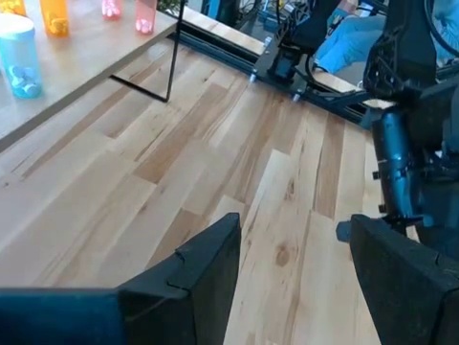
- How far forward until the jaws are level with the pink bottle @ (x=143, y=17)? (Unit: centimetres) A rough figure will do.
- Approximately 33 cm.
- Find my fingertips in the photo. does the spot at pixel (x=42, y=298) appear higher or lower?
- Lower.
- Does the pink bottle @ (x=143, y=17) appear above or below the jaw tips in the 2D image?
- Above.
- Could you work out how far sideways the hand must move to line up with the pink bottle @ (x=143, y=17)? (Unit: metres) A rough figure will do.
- Left 0.17 m.
